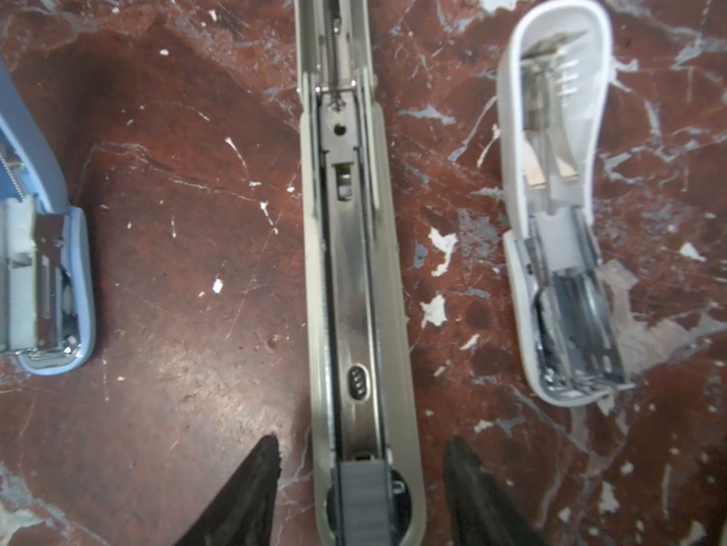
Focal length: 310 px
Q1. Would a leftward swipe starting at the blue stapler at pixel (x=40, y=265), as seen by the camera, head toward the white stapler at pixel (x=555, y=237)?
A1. No

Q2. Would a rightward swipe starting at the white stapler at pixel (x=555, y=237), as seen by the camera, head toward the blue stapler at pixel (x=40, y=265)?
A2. No

